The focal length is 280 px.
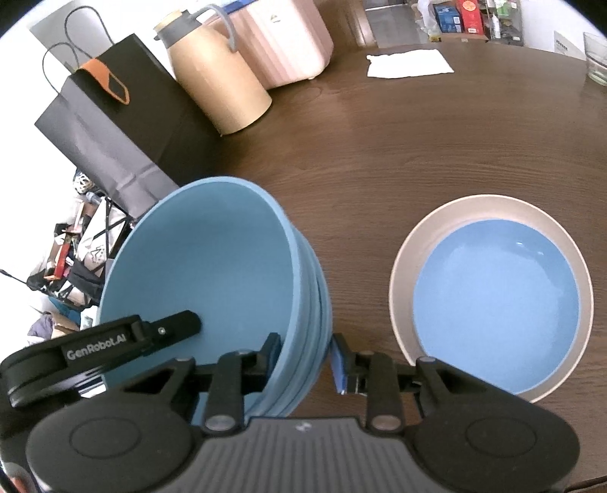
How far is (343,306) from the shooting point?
281 mm

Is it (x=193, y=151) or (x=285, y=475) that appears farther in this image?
(x=193, y=151)

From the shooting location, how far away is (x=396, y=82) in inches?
16.42

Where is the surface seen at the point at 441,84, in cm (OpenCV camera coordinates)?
(24.1, -33.3, 36.7)

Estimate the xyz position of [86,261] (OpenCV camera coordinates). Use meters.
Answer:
(-1.526, -0.094, 1.554)

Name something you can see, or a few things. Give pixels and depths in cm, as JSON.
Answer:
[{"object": "larger beige plate", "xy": [410, 258], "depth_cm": 24.3}, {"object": "white napkin", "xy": [410, 65], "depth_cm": 42.8}, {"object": "blue plate", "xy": [497, 303], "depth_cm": 20.3}, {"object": "tan thermos jug", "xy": [216, 80], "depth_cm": 44.0}]

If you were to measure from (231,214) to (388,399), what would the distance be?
13.5 cm

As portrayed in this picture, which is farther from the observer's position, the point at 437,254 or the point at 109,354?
the point at 437,254

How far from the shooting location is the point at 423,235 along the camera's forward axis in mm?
246

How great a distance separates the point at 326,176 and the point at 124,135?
0.291 meters

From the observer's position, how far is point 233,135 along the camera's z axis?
54.9 cm

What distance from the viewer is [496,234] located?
21.1 centimetres

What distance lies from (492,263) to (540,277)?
52 millimetres

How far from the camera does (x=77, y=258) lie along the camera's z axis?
1485 mm

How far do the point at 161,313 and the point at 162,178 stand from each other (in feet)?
0.938

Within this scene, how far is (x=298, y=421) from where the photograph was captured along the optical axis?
57mm

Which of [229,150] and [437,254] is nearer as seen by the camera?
[437,254]

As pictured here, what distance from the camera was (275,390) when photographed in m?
0.095
